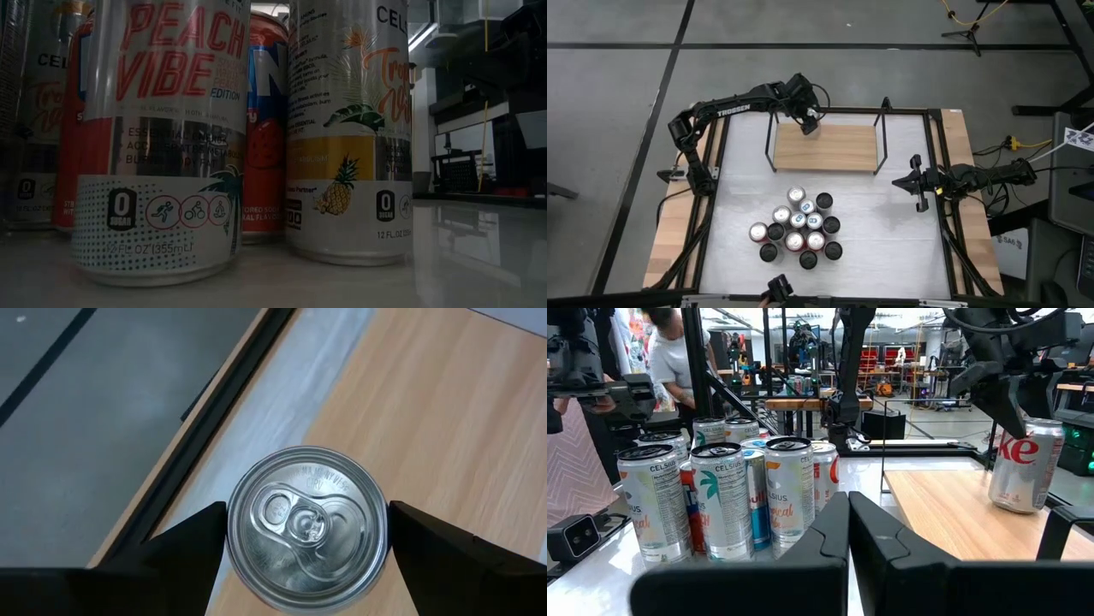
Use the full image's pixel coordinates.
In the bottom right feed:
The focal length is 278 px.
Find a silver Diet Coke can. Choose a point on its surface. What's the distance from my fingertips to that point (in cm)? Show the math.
Where the fingertips would meet: at (845, 509), depth ≈ 10.9 cm
Silver Diet Coke can: at (1026, 465), depth ≈ 36.0 cm
Ahead = object depth − fingertip depth = 36.0 − 10.9 = 25.1 cm
Right of the fingertips ≈ 26.1 cm
Down from the fingertips ≈ -1.4 cm
Distance = √(ahead² + right² + down²) = √(25.1² + 26.1² + (-1.4)²) = 36.2 cm
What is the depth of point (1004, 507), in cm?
39.8
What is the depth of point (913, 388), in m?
4.31
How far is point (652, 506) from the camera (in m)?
0.29
